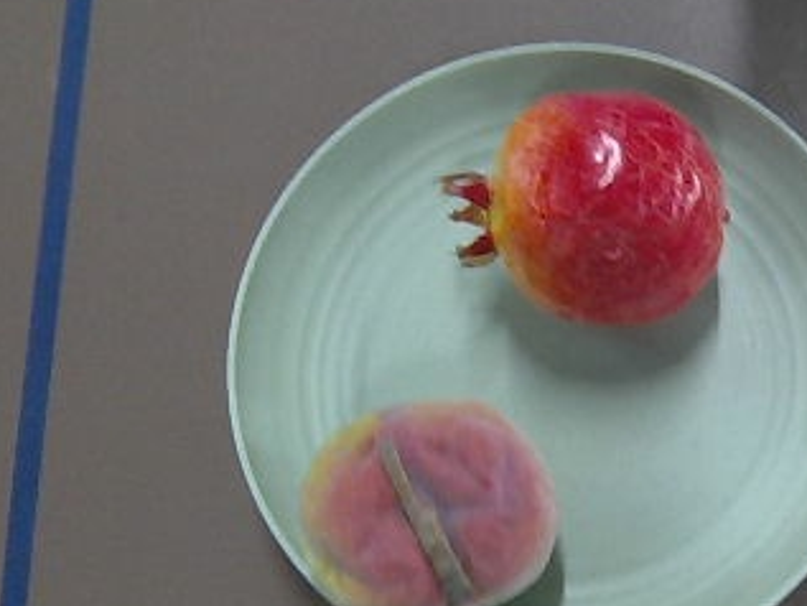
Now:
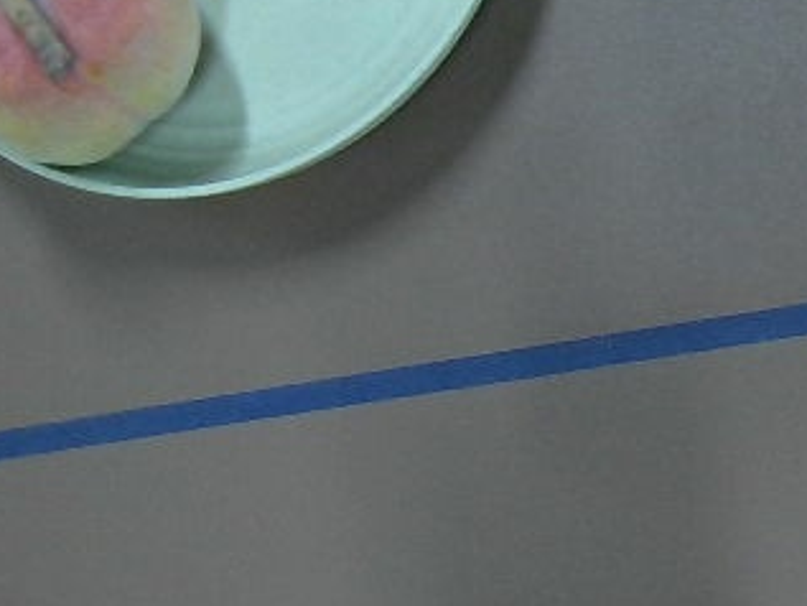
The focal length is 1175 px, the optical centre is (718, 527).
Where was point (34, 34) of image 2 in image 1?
[444, 566]
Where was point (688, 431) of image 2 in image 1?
out of view
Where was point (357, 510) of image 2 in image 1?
out of view
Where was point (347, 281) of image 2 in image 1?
out of view
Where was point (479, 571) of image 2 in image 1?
out of view
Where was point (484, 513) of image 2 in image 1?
out of view
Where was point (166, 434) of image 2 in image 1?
out of view
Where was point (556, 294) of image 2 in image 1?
out of view
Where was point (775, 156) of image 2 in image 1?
out of view
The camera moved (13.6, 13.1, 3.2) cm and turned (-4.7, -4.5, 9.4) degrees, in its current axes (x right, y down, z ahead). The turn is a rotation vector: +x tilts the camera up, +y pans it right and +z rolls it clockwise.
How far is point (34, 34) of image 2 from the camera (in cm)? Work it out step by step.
Same point in image 1: (444, 566)
Lens distortion: small
Corrected for the turn = (444, 566) rotated by (4.7, 4.5, -9.4) degrees = (542, 506)
Disparity in x = 542 − 34 = 508 px
Pixels from centre = 542 − 718 = -176 px
Depth = (focal length × move right − pixels from centre × move ahead) ÷ disparity = (1175 × 13.6 − (-176) × 3.2) ÷ 508 = (15980 − (-563.2)) ÷ 508 = 16543.2 ÷ 508 = 32.6 cm
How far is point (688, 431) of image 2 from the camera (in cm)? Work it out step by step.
Same point in image 1: out of view, so can't triangulate
Depth ≈ 38.1 cm
